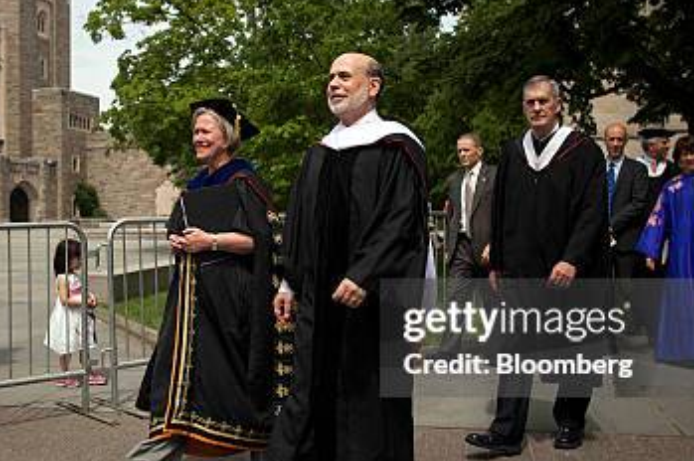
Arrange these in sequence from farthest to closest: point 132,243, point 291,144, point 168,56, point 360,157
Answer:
point 168,56
point 291,144
point 132,243
point 360,157

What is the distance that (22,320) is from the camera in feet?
30.4

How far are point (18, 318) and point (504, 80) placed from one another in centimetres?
786

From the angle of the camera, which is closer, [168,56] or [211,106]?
[211,106]

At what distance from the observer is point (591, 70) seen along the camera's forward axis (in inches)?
565

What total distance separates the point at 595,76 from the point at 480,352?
26.4 feet

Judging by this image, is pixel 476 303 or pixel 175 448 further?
pixel 476 303

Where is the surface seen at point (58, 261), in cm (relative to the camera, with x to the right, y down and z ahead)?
(-238, 26, 703)

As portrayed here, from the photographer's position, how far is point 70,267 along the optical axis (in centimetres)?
697

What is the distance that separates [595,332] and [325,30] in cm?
1202

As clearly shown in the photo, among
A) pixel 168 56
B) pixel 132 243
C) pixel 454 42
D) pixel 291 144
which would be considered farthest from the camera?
pixel 168 56

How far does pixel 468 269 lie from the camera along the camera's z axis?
803cm

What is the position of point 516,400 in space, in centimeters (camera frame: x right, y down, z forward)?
(98, 99, 522)

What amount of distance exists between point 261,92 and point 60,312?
989 cm

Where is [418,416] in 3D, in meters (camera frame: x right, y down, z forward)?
(0.49, 1.30, 6.19)

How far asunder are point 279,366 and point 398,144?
127cm

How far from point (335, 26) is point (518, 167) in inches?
467

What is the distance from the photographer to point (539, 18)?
1252 cm

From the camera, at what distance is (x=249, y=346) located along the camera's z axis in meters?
4.37

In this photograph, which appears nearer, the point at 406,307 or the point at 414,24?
the point at 406,307

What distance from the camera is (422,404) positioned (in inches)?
258

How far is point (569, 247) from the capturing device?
5.07m

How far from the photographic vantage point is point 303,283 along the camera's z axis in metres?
3.90
